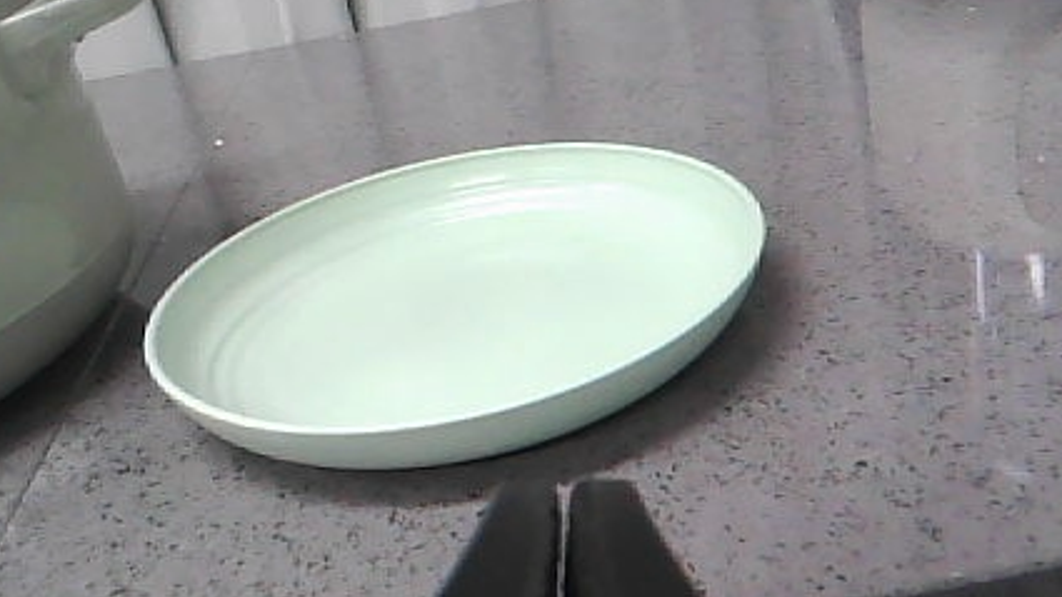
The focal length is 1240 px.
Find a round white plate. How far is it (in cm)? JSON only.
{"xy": [456, 308], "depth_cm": 42.2}
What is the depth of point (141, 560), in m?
0.333
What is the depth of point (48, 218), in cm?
40.9
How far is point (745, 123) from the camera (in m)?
0.560
